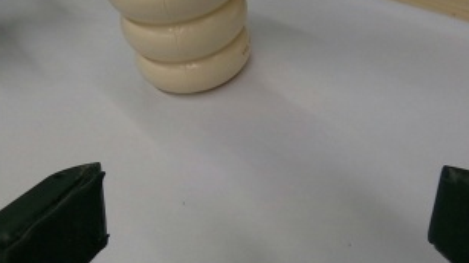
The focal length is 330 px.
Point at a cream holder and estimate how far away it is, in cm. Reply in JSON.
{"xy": [181, 3], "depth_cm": 21.8}
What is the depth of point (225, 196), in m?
0.21
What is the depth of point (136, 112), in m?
0.28
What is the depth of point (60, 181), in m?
0.07
